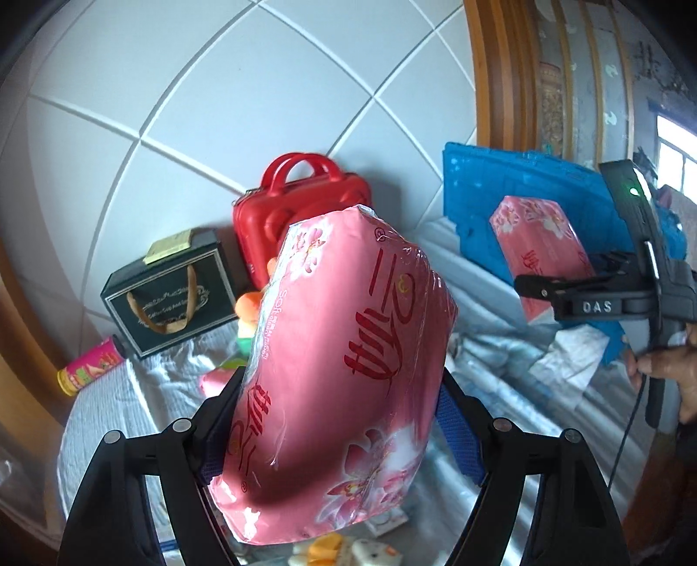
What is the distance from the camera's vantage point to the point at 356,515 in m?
0.080

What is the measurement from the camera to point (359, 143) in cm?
63.4

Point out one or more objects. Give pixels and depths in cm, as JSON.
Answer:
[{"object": "pink tissue pack", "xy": [349, 362], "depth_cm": 7.5}, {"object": "blue container", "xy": [479, 196], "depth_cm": 49.6}]

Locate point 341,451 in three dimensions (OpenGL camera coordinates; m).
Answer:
(-0.001, -0.045, -0.070)

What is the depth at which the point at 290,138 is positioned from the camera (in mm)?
541

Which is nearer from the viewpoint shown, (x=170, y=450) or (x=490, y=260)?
(x=170, y=450)

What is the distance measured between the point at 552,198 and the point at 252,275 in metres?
0.593

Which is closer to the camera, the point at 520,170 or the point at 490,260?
the point at 520,170

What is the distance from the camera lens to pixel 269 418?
0.072 m

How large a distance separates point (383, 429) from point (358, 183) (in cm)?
52.5

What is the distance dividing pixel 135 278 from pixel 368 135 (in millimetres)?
656

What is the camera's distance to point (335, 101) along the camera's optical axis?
1.772ft

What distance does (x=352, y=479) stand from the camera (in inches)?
2.86

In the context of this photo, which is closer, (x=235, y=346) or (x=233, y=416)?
(x=233, y=416)

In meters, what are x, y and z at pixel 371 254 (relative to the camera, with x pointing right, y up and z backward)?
(0.008, 0.013, -0.081)

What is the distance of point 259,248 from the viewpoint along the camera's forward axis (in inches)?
18.78

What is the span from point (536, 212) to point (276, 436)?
260 millimetres

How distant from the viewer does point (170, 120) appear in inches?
14.92
